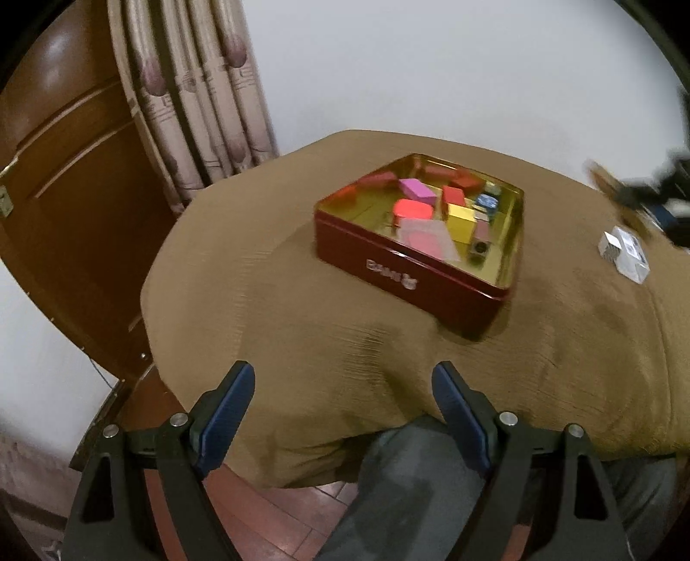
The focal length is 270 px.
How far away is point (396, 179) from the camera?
1.101ft

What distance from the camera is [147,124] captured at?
0.468 meters

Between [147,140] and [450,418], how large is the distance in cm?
86.8

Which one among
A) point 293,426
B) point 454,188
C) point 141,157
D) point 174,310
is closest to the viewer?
point 293,426

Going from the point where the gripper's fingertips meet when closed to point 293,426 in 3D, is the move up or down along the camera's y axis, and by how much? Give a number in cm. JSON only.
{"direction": "down", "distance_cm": 7.7}

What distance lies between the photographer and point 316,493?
55.4 cm

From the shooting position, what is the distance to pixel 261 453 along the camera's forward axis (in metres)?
0.226

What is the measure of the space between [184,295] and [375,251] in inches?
9.15

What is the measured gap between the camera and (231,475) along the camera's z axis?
0.595m

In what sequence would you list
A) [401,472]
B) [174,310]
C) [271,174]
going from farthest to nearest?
[271,174] > [174,310] > [401,472]

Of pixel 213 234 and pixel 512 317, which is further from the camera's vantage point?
pixel 213 234

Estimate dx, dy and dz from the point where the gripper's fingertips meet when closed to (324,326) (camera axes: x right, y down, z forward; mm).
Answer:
(-14, -9, 77)

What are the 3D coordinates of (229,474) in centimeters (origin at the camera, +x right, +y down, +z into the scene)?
(-33.5, 53.7, 59.7)

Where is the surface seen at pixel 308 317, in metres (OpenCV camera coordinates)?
(-0.028, 0.020, 0.214)

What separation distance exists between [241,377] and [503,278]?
0.239 metres

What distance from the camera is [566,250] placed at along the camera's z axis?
0.262 m

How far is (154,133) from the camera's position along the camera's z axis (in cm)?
49.8

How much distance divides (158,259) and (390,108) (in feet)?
2.144

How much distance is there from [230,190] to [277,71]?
59.4 cm

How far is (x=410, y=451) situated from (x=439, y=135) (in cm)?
69.4

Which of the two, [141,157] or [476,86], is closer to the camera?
[476,86]

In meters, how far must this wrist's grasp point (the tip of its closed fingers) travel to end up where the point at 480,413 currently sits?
0.075

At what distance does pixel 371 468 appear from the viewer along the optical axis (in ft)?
0.633

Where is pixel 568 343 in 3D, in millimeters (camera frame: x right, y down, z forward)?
(212, 48, 179)

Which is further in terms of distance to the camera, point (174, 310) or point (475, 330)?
point (174, 310)

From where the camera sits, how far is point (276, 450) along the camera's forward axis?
8.70 inches

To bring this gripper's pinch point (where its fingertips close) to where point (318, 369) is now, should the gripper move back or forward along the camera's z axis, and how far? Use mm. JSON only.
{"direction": "forward", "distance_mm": 68}
